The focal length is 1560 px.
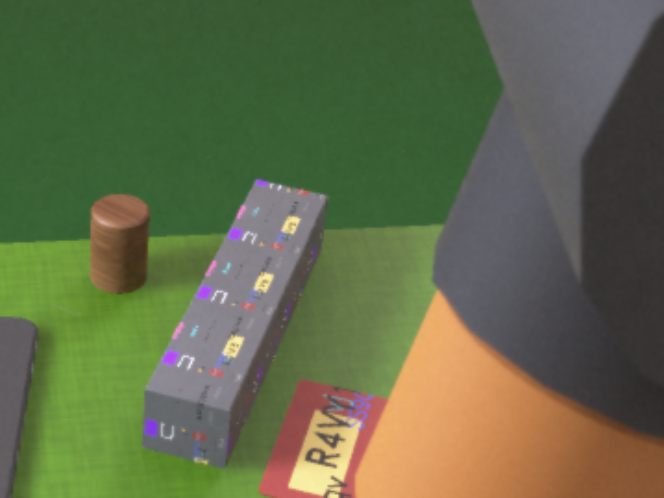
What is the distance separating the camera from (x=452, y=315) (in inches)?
11.43

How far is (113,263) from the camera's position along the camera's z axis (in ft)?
2.682

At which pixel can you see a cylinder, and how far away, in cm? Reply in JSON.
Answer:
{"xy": [119, 243], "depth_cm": 81.0}

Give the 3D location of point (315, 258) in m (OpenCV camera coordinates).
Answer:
(-0.009, 0.005, 0.866)

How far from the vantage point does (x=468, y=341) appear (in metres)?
0.284

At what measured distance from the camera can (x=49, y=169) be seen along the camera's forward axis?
2.403 m

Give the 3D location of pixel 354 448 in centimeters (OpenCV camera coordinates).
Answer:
(1.1, 9.7, 75.3)

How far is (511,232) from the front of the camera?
0.272m

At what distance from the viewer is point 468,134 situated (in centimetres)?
261.9

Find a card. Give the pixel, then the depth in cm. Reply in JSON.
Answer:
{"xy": [322, 447], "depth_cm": 75.1}

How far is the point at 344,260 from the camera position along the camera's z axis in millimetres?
878

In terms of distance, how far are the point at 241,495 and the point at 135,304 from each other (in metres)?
0.149

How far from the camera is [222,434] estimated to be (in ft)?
2.358
